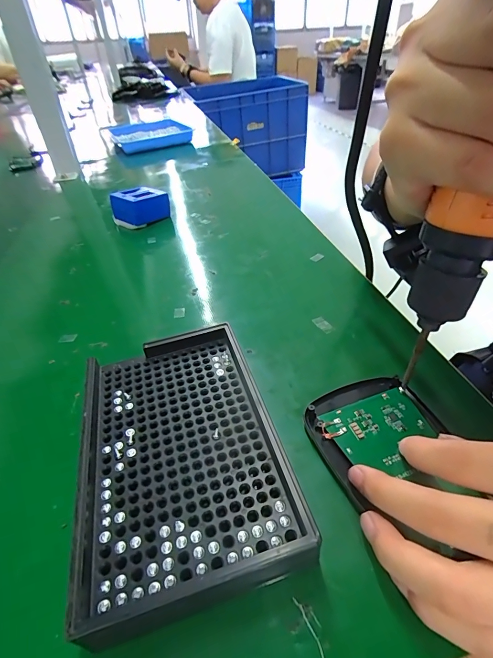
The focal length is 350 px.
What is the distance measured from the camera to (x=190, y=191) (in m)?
0.507

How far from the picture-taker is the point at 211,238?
0.381 metres

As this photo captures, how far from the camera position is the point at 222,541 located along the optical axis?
13.7 cm

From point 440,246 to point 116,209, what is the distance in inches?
15.07

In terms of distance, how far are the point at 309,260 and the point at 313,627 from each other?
10.53 inches

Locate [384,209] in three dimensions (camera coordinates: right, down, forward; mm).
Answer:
(95, -82, 239)

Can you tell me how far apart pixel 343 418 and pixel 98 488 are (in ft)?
0.410

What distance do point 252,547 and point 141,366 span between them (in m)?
0.123

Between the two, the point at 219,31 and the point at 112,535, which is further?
the point at 219,31

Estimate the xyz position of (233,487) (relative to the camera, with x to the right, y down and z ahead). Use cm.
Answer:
(-0.6, 7.0, 15.3)

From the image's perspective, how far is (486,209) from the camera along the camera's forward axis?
127 mm

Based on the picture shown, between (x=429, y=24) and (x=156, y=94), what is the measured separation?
5.516 feet

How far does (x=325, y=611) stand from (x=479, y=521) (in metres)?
0.065

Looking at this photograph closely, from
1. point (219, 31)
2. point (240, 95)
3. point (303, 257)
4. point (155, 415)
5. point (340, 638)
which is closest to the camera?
point (340, 638)

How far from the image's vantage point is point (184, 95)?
1.662m

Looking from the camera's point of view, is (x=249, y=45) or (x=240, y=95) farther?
(x=249, y=45)

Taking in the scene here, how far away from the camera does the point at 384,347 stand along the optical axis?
9.16 inches

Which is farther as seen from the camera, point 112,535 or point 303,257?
point 303,257

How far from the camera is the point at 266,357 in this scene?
9.17 inches

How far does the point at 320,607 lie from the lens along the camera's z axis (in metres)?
0.130

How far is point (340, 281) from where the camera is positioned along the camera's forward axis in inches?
11.87

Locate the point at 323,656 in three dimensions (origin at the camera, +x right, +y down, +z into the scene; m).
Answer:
(0.027, 0.113, 0.120)

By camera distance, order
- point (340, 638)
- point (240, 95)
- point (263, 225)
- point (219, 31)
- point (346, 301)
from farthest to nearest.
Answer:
1. point (219, 31)
2. point (240, 95)
3. point (263, 225)
4. point (346, 301)
5. point (340, 638)
